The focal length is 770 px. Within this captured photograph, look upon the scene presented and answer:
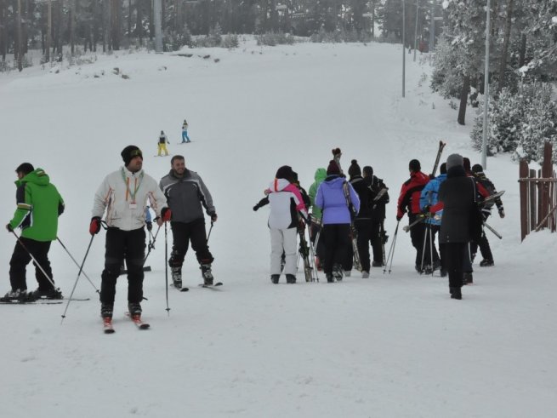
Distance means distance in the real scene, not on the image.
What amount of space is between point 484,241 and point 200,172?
53.9 feet

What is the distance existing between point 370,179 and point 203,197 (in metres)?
3.63

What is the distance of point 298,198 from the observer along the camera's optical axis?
10.9m

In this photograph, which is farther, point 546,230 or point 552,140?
point 552,140

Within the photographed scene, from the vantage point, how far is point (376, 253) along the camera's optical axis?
13.5m

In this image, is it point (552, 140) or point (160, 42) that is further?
point (160, 42)

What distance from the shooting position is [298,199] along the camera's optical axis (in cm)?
1090

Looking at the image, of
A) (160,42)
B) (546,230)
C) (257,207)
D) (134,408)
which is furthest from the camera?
(160,42)

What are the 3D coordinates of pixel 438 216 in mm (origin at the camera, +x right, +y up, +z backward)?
(2385, -114, -11468)

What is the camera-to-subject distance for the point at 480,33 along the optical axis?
129 ft

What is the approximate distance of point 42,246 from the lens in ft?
31.2

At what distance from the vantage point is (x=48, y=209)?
9.40 meters

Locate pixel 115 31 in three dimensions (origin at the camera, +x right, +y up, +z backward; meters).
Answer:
(-15.63, 16.93, -73.41)

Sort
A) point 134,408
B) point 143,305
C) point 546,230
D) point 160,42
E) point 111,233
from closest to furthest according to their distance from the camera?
point 134,408 < point 111,233 < point 143,305 < point 546,230 < point 160,42

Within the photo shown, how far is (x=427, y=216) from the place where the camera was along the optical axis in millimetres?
11514

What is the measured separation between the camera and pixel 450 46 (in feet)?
141

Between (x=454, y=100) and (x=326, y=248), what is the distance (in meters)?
37.0

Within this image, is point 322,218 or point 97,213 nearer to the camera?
point 97,213

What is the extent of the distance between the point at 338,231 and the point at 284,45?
64626 millimetres

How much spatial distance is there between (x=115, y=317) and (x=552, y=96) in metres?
38.3

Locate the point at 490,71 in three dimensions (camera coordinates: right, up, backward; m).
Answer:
(11.87, 7.67, -43.10)

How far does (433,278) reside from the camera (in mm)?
11389

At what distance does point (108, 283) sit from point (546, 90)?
31917 mm
